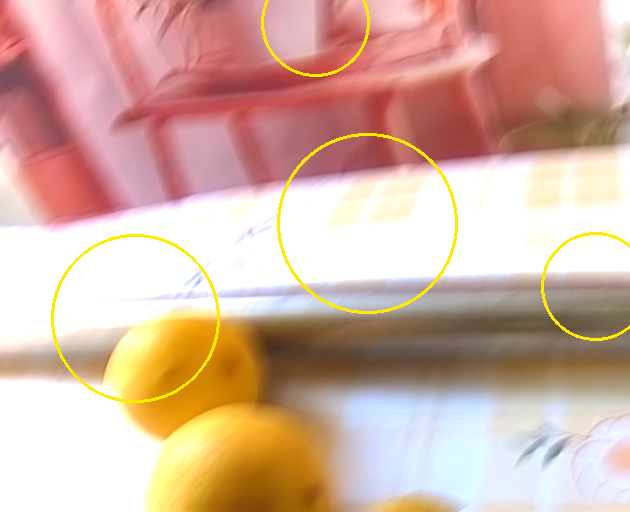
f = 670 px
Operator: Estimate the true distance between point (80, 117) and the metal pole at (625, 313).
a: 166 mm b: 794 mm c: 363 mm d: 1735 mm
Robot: b
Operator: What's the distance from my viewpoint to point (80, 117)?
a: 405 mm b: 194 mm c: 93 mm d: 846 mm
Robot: d
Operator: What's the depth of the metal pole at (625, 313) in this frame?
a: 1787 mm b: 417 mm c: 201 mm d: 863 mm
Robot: c
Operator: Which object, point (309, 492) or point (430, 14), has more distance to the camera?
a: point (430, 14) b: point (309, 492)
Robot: a
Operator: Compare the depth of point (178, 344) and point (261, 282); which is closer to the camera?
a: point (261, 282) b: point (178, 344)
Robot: b
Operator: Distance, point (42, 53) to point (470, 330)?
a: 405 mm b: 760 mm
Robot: b
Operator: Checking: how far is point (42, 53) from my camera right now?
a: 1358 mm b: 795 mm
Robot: b
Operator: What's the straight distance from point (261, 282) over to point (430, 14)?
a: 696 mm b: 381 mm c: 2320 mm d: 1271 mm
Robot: b
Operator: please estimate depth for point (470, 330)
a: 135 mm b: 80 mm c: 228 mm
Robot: c
